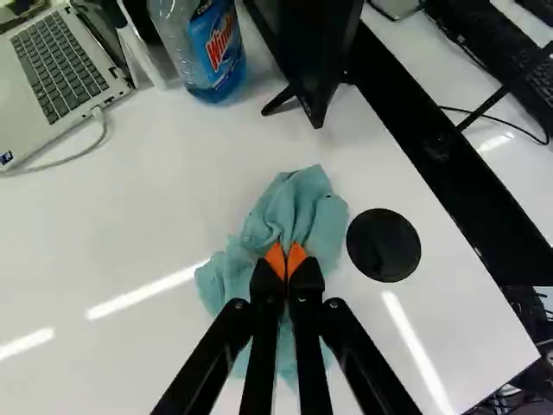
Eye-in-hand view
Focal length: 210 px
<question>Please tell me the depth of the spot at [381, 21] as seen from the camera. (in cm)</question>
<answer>Its depth is about 36 cm.</answer>
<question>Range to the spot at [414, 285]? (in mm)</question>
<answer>Estimated at 242 mm.</answer>
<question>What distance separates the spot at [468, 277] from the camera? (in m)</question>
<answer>0.24 m.</answer>
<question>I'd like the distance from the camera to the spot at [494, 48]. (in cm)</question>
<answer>The depth is 31 cm.</answer>
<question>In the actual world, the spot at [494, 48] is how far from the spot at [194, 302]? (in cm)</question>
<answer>About 57 cm apart.</answer>
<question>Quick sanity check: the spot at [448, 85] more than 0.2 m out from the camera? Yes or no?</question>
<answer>yes</answer>
